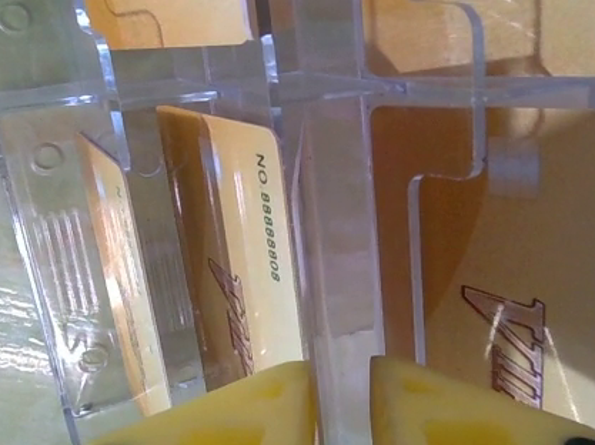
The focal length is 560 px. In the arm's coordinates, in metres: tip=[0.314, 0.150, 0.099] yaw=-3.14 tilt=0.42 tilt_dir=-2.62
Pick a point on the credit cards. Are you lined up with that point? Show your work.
Credit cards: pixel (555, 253)
Going straight down, the gripper lands at: (312, 338)
Offset right in the picture ~ 0.035 m
Offset up in the picture ~ 0.021 m
Picture right, in the arm's axes = (cos(yaw), sin(yaw)) = (cos(-3.14), sin(-3.14)) = (-1.000, -0.002)
Picture up, in the arm's axes = (-sin(yaw), cos(yaw)) = (0.002, -1.000)
Move = offset right * picture right + offset up * picture up = 0.035 * (-1.000, -0.002) + 0.021 * (0.002, -1.000) = (-0.035, -0.021) m
Goal = tip + move = (0.314, 0.150) + (-0.035, -0.021) = (0.279, 0.129) m
Length of the move = sqrt((-0.035)**2 + (-0.021)**2) = 0.041 m
Lined up (within 0.02 m)? 0.041 >= 0.02, so no
